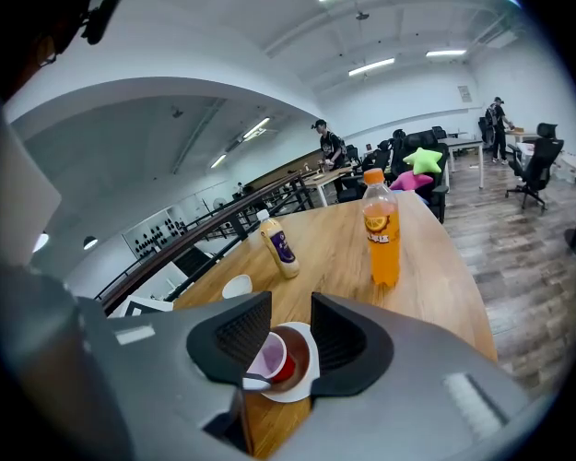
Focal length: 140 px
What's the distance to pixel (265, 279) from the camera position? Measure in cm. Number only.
46.9
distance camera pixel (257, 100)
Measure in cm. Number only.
149.3
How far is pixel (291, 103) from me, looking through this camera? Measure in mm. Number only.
2011
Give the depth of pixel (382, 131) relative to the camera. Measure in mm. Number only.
3613
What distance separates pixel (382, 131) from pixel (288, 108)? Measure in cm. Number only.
377.0
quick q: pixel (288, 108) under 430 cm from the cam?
yes
